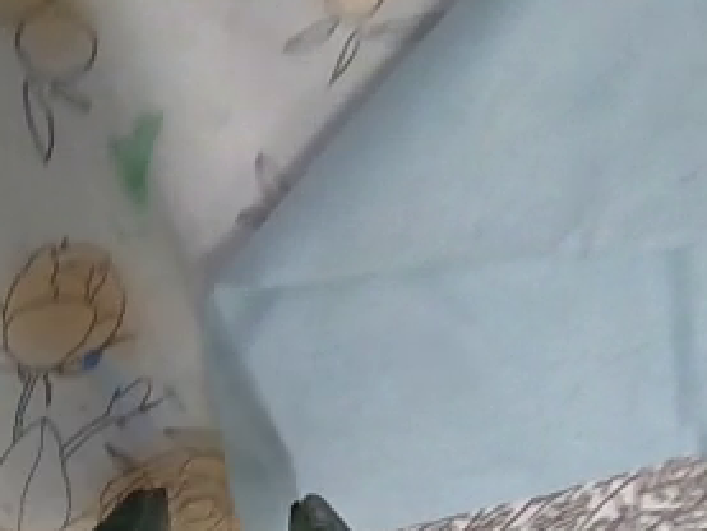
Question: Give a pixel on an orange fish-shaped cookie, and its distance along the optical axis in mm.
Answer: This photo doesn't show any orange fish-shaped cookie.

